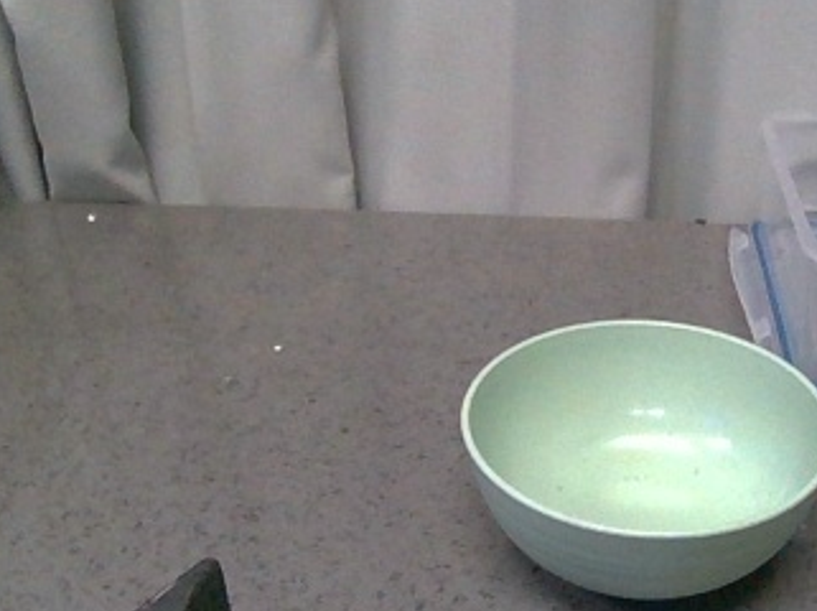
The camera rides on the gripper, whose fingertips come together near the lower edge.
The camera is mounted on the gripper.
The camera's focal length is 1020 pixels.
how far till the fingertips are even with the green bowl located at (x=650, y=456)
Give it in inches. 10.7
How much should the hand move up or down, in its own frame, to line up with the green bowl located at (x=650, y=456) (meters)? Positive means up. -0.178
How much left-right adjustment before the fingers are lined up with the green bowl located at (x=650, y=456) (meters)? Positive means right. 0.036
